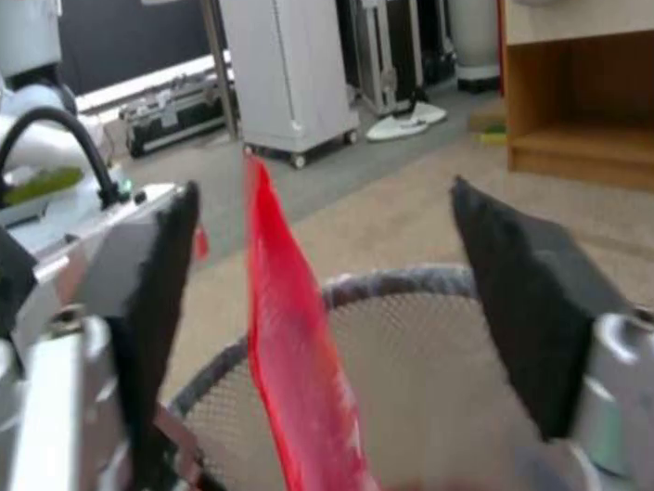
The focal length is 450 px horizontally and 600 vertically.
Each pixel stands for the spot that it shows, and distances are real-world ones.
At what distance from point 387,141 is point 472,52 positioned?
61.3 centimetres

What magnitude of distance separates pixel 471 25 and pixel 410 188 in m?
1.020

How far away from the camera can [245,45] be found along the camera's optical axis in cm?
195.5

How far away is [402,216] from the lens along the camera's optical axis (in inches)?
48.83

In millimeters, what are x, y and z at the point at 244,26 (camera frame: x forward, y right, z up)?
(1924, -362, 721)

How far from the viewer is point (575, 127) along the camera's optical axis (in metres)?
1.269

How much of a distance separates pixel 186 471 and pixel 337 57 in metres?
1.814

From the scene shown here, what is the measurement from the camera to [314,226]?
1.328 m

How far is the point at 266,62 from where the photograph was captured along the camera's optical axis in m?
1.860

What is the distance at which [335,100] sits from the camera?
1.883 metres

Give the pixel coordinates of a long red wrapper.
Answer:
[302, 384]

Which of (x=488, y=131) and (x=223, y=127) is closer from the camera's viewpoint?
(x=488, y=131)

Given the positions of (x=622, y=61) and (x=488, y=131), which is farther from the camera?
(x=488, y=131)

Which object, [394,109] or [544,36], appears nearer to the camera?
[544,36]

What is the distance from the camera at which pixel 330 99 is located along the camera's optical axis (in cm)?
187.2

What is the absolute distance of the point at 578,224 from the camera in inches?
39.75

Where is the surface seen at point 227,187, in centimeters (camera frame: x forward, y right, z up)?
(186.8, -41.8, 18.3)

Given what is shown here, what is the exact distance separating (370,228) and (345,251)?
11.6 centimetres
